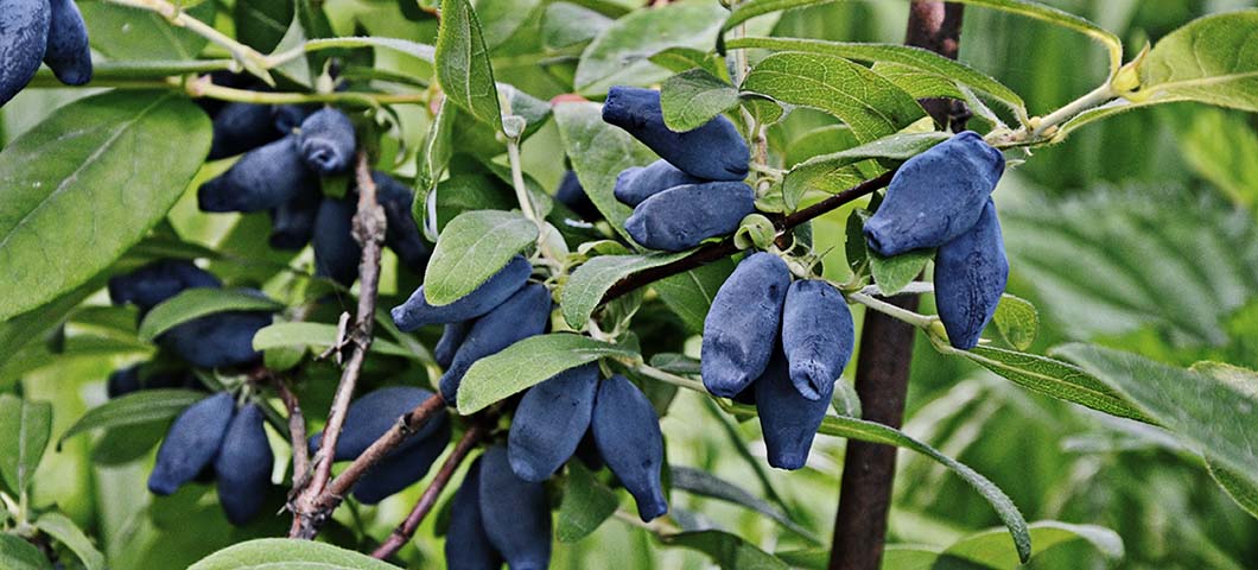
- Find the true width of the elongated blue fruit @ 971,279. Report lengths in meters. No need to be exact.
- about 0.01 m
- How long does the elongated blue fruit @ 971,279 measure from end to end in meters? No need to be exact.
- about 0.02 m
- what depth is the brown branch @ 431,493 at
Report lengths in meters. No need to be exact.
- about 0.38 m
